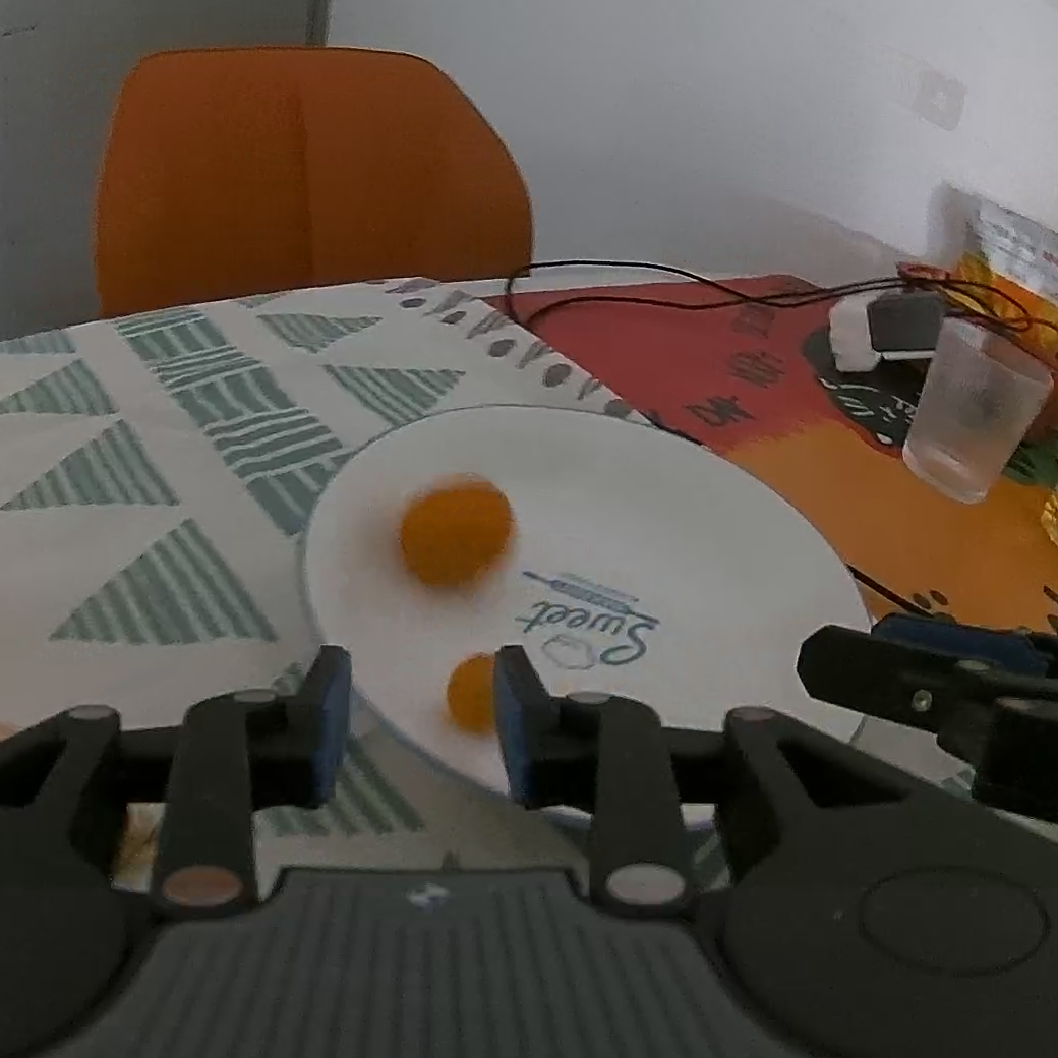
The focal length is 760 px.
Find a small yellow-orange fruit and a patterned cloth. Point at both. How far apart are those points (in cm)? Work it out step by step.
Small yellow-orange fruit: pixel (453, 528), depth: about 27.2 cm
Patterned cloth: pixel (23, 528), depth: about 28.0 cm
Difference in the image plane: about 17.5 cm
Depth difference = 28.0 - 27.2 = 0.8 cm
Total distance = sqrt(difference in the image plane^2 + depth difference^2) = sqrt(17.5^2 + 0.8^2) = 17.5 cm
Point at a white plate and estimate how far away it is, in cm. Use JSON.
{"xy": [656, 575], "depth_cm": 30.1}
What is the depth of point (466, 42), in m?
1.160
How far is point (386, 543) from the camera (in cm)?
27.2
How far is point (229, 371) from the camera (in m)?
0.396
